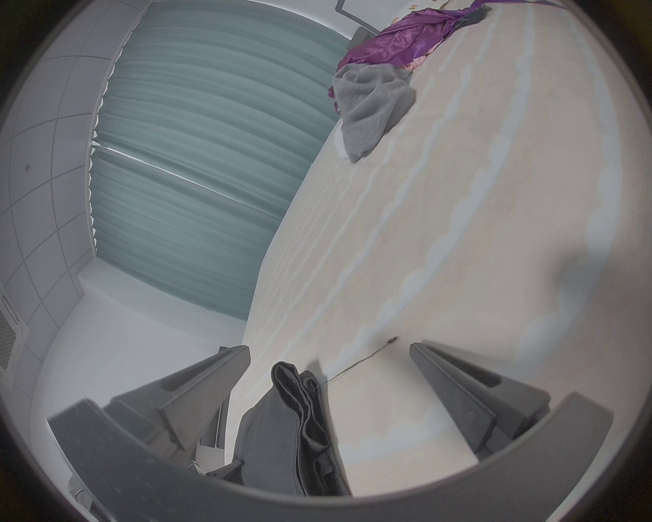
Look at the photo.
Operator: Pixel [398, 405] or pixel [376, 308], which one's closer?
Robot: Pixel [398, 405].
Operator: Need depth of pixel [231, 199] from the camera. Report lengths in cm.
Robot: 142.6 cm.
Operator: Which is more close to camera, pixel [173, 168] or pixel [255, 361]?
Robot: Pixel [255, 361].
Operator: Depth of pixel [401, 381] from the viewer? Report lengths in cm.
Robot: 8.9 cm.
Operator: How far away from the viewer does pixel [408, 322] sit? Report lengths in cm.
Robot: 10.4 cm.
